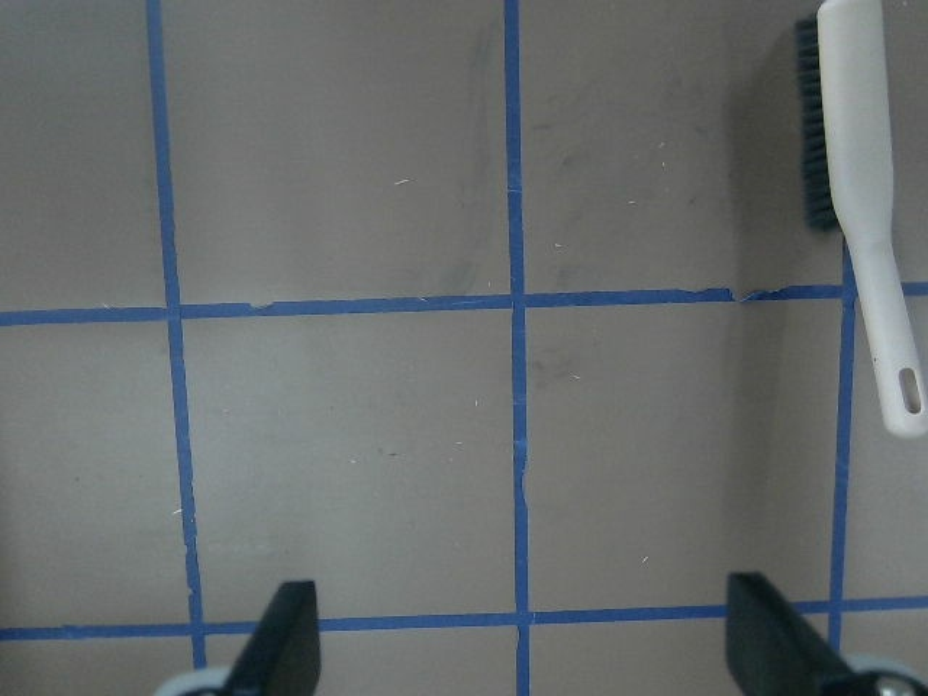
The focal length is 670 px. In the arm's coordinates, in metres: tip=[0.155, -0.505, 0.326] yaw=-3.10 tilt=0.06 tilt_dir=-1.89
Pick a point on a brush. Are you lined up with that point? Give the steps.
Brush: pixel (838, 42)
Where the gripper would land: (478, 407)
Offset right in the image ≈ 0.224 m
Offset up in the image ≈ 0.227 m
Image right, in the arm's axes = (cos(yaw), sin(yaw)) = (cos(-3.10), sin(-3.10)) = (-0.999, -0.042)
Image up, in the arm's axes = (-sin(yaw), cos(yaw)) = (0.042, -0.999)
Move = offset right × image right + offset up × image up = 0.224 × (-0.999, -0.042) + 0.227 × (0.042, -0.999) = (-0.214, -0.236) m
New position = tip + move = (0.155, -0.505) + (-0.214, -0.236) = (-0.059, -0.741) m
Distance to move = √((-0.214)² + (-0.236)²) = 0.319 m
Lined up (within 0.02 m)? 0.319 ≥ 0.02, so no
